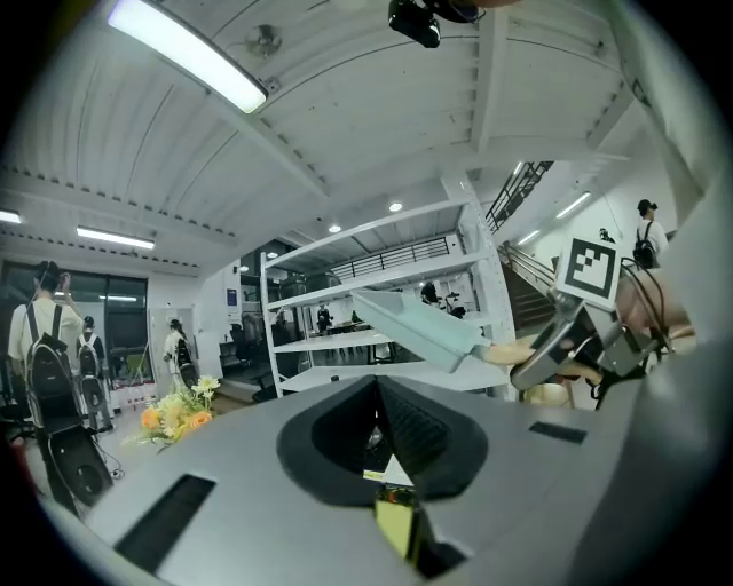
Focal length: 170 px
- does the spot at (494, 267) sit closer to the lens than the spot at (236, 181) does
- yep
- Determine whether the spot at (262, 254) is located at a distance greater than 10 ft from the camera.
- nope
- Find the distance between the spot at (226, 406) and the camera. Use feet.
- 6.2 ft
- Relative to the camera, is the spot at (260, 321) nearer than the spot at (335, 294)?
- nope
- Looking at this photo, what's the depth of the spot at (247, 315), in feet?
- 13.7 ft
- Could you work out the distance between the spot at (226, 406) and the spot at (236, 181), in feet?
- 10.2 ft
